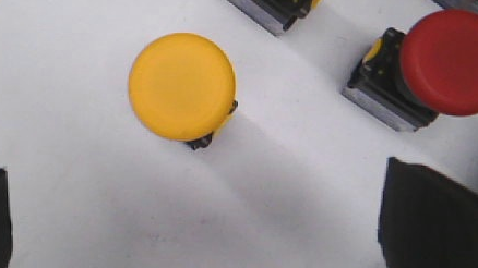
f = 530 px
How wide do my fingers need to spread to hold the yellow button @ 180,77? About 3.7 cm across.
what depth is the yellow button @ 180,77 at Around 18.6 cm.
